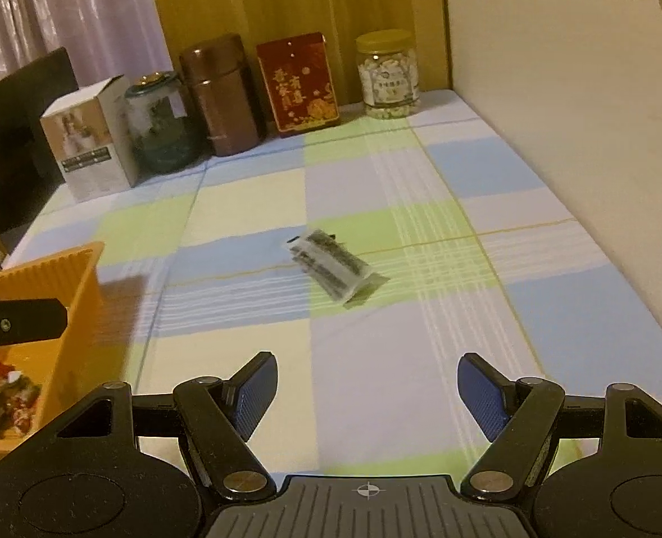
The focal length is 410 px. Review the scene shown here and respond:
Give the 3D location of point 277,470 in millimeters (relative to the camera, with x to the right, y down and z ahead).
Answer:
(-39, 142, 270)

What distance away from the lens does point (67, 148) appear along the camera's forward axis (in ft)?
1.998

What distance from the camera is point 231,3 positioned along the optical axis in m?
0.604

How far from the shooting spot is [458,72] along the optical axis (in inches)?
26.92

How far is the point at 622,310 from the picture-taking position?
29.9 centimetres

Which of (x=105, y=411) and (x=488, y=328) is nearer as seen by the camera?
(x=105, y=411)

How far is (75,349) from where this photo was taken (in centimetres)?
34.9

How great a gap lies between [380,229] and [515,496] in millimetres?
407

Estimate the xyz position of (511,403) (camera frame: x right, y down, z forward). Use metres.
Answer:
(0.042, 0.032, 0.090)

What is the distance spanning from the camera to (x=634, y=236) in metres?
0.302

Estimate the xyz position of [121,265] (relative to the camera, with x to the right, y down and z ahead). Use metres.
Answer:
(-0.278, -0.003, 0.508)

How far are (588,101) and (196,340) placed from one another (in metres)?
0.441

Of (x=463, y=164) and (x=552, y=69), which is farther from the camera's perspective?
(x=463, y=164)

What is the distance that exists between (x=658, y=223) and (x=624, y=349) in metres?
0.108

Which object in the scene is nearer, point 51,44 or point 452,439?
point 452,439

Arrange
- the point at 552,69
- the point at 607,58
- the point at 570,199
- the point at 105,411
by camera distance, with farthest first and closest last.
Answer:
the point at 570,199 → the point at 552,69 → the point at 607,58 → the point at 105,411

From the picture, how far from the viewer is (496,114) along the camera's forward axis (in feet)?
1.867

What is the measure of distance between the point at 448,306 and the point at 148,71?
1.586 metres

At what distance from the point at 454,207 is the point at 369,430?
0.277 metres

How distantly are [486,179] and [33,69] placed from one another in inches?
40.49

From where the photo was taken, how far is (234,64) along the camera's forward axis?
604 millimetres

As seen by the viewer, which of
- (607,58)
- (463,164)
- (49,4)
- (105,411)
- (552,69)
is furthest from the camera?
(49,4)

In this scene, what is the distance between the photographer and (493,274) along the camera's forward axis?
368 mm
